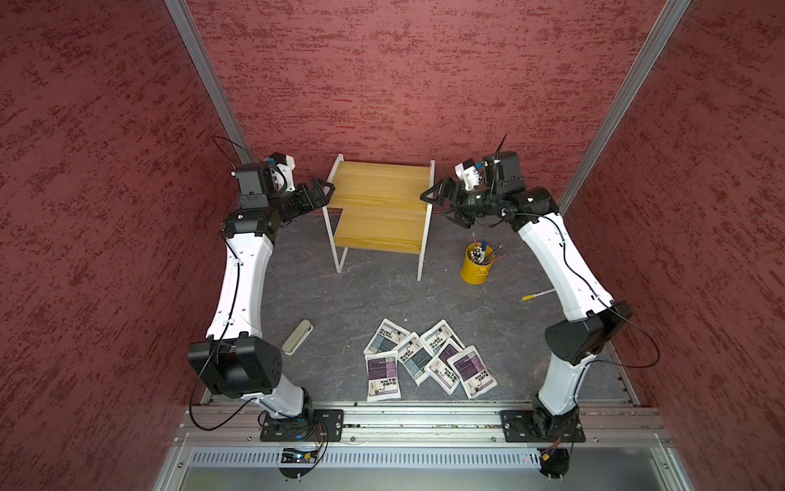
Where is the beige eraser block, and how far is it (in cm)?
(300, 335), 87.2 cm
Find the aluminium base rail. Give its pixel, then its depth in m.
(455, 425), 0.766 m
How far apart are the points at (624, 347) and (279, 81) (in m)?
1.292
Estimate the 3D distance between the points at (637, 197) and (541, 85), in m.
0.427
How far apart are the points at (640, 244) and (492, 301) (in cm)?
44.3
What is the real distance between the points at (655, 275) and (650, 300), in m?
0.071
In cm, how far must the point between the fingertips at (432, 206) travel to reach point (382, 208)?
13.9
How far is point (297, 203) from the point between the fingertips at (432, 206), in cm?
32.1
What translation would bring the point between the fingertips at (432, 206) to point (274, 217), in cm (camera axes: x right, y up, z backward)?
-31.9, -4.4, 17.7
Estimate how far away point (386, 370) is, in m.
0.822
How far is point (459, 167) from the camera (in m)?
0.713
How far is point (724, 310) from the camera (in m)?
0.618
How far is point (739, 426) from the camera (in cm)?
59.0
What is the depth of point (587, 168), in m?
1.066
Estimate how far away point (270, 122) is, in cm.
95.5
